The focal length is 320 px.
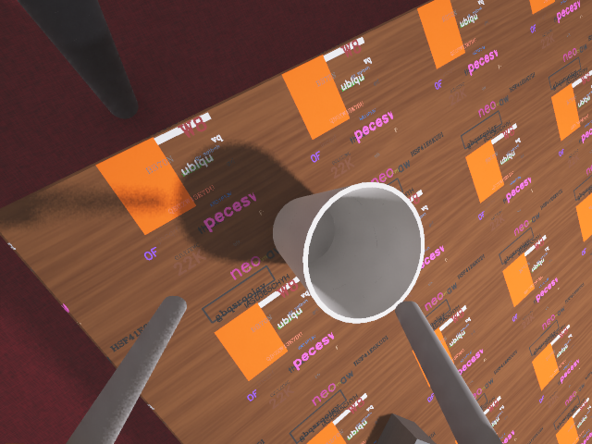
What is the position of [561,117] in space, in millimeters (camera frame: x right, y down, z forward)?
(335, -133, 399)

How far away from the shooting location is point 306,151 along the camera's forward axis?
0.28 metres

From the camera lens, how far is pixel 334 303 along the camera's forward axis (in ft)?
0.69

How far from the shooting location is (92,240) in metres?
0.22

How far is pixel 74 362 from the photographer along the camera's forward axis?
3.470ft

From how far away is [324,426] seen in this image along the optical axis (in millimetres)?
319

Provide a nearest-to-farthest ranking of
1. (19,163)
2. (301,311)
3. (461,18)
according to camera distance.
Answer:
1. (301,311)
2. (461,18)
3. (19,163)

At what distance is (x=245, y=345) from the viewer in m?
0.28

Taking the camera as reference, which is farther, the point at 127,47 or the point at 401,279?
the point at 127,47

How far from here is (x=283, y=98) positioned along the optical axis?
26.3cm

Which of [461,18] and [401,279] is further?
[461,18]

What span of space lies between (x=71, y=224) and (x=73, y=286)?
0.04 metres

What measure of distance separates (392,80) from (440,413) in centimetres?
38.4

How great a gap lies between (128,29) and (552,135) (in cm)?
116.4

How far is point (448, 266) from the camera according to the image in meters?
0.36

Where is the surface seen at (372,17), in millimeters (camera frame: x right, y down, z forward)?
(318, -855, 1316)

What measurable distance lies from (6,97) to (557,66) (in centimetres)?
128.2
